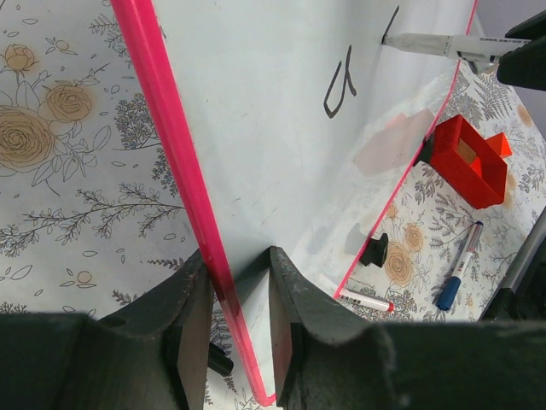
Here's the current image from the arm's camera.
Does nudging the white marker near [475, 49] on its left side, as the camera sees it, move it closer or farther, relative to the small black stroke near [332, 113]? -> Farther.
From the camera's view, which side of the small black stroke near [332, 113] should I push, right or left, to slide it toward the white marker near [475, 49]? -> Left.
